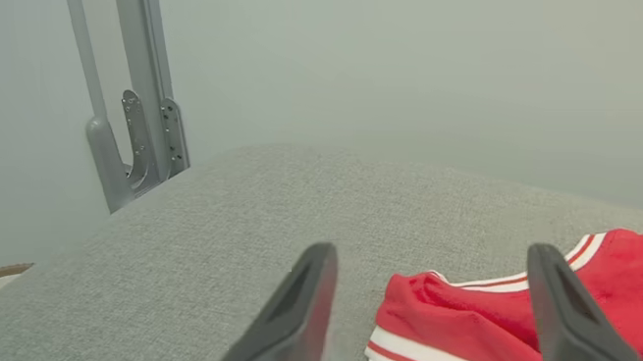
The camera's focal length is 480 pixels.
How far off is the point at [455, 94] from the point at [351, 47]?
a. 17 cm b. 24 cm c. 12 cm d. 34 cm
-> a.
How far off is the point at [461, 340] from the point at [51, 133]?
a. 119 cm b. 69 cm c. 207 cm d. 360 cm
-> b.
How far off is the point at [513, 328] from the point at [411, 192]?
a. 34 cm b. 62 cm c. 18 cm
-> c.
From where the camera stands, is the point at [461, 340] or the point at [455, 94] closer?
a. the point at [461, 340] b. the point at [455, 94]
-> a.
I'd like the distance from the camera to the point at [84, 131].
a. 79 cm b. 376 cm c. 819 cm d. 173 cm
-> a.
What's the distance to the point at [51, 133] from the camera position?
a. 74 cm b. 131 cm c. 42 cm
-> a.
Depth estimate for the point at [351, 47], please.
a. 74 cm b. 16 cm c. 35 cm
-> a.
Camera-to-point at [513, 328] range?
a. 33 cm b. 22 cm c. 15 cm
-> b.
